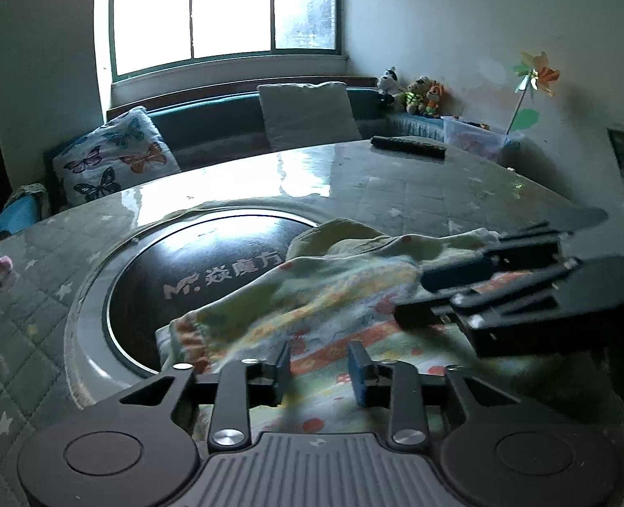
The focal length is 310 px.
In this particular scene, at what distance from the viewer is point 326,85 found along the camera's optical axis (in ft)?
5.806

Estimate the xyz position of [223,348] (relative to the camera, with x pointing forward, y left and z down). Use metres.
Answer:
(0.183, 0.056, 0.059)

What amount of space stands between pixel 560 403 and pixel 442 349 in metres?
0.105

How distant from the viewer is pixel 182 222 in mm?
368

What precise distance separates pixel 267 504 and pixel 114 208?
0.503 metres

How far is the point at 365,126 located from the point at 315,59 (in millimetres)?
1017

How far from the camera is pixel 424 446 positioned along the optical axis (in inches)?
2.05

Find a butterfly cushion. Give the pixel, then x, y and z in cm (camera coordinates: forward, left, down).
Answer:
(112, 160), at (126.2, 99.1, -48.0)

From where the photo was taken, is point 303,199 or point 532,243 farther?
point 303,199

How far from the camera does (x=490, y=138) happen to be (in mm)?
1313

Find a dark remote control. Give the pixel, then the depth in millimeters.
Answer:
(408, 146), 612 millimeters

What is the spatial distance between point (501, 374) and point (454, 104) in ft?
6.758

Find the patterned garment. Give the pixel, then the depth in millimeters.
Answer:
[329,297], 204 millimeters

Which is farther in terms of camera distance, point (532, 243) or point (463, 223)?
point (463, 223)

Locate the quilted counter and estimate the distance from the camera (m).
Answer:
[421,194], 0.417 m

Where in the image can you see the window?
(225, 19)

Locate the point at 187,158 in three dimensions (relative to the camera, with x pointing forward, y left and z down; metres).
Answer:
(1.648, 0.726, -0.564)

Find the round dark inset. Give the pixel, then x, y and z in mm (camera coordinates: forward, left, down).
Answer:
(184,268), at (286, 126, 13)

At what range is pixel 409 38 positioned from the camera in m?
1.796

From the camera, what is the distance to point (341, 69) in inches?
100.74

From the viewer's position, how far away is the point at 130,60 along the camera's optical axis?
182.6 centimetres

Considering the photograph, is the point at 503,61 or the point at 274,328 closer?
the point at 274,328

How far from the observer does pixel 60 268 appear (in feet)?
0.943
